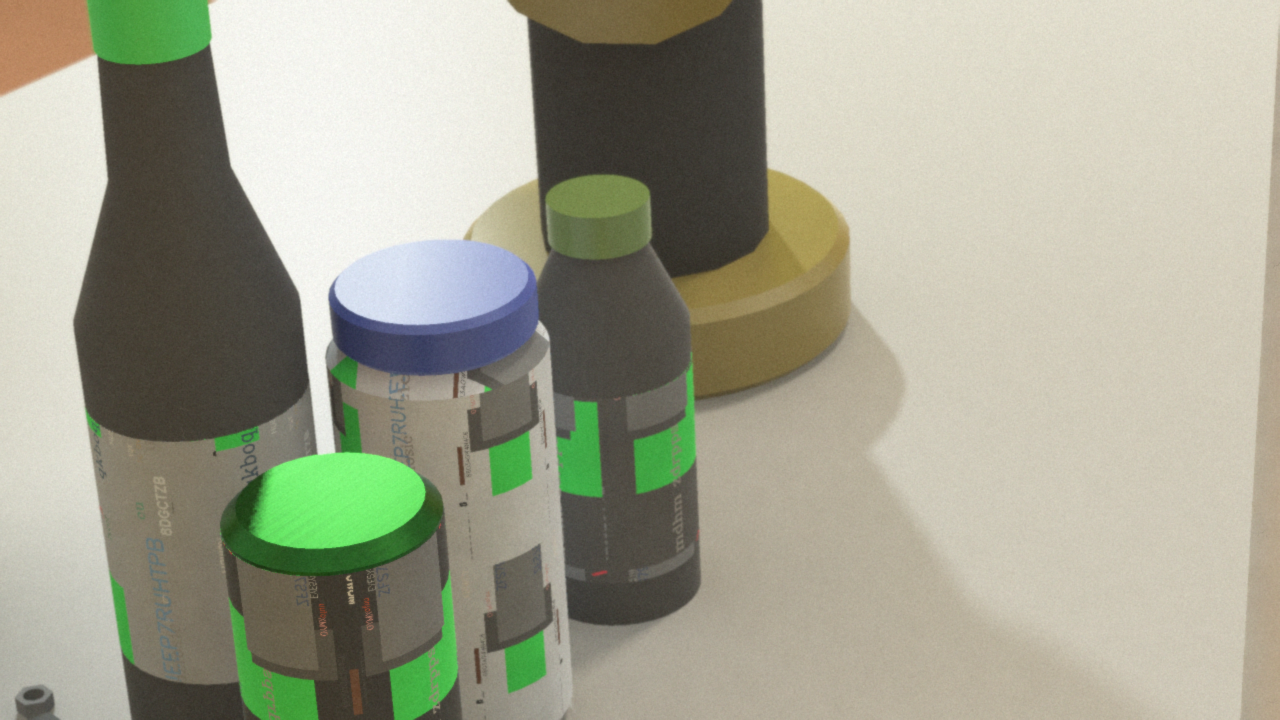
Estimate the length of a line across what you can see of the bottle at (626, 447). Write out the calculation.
Physical size: about 13.6 cm
Endpoints: (600, 175), (644, 622)
Size in pixels = sqrt((644 - 600)^2 + (622 - 175)^2) = 449 px
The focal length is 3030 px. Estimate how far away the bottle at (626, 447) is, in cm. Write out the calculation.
Depth = focal length * physical size / size in pixels = 3030 * 13.6 / 449 = 91.8 cm
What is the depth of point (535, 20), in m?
0.981
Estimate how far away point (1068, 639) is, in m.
0.891
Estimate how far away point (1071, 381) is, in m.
1.033
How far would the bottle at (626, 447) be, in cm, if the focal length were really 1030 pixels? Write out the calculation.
Depth = focal length * physical size / size in pixels = 1030 * 13.6 / 449 = 31.2 cm
